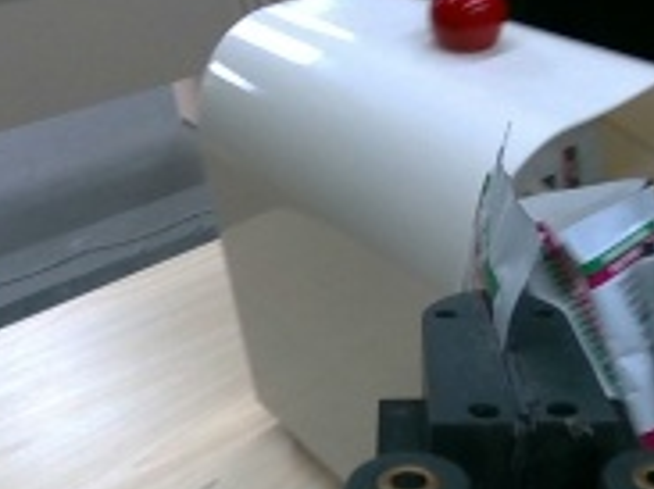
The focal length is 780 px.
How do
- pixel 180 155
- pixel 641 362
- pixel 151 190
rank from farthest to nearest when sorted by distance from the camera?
pixel 180 155
pixel 151 190
pixel 641 362

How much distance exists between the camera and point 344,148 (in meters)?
0.251

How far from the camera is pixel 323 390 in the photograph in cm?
32.5

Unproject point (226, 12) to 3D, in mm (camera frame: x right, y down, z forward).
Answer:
(-209, -501, 1763)

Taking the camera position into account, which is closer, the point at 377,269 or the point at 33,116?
the point at 377,269

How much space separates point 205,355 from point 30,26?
49.72 inches

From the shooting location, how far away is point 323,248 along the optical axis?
0.888 ft

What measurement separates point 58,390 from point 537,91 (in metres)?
0.341

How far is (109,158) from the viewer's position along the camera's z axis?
84.76 inches

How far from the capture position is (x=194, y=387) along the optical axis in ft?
1.484

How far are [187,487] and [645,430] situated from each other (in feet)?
0.836

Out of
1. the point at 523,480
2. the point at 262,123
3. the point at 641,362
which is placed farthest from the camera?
the point at 262,123

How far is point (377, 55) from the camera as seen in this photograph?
0.872 feet

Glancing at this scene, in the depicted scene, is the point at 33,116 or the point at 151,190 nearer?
the point at 33,116

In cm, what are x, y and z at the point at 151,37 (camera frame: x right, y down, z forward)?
(-35.2, -42.3, 168.7)

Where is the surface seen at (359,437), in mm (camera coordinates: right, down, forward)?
(14, 79, 314)

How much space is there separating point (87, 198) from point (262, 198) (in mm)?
1782

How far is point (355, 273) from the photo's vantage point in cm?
25.8

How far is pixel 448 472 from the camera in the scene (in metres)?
0.070

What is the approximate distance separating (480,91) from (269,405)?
21.6 centimetres

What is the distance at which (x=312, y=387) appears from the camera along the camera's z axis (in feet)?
1.092

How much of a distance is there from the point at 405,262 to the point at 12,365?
33.7cm
